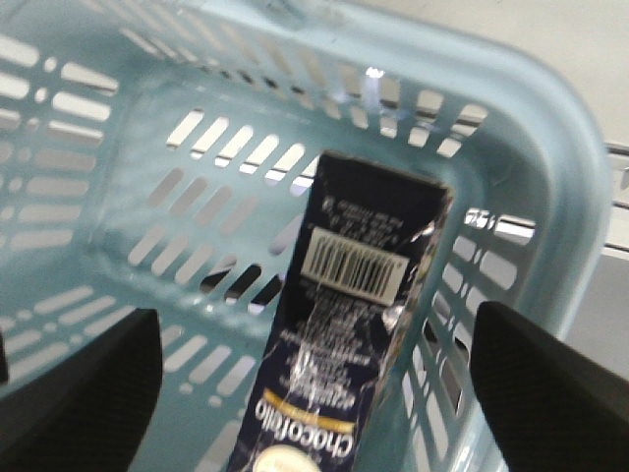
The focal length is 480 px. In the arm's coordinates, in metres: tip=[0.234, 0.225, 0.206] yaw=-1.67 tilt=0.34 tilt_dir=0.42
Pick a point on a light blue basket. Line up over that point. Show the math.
Light blue basket: at (167, 125)
Spot straight below the gripper: (329, 308)
Gap right in the image ≈ -0.141 m
Gap up in the image ≈ 0.077 m
Image right, in the arm's axes = (cos(yaw), sin(yaw)) = (cos(-1.67), sin(-1.67)) = (-0.099, -0.995)
Image up, in the arm's axes = (-sin(yaw), cos(yaw)) = (0.995, -0.099)
Move = gap right * image right + gap up * image up = -0.141 * (-0.099, -0.995) + 0.077 * (0.995, -0.099) = (0.091, 0.133) m
Target = tip + move = (0.234, 0.225) + (0.091, 0.133) = (0.325, 0.358) m
Length of the move = sqrt(0.091^2 + 0.133^2) = 0.161 m
Lined up to begin with (within 0.02 m)? 0.161 >= 0.02, so no
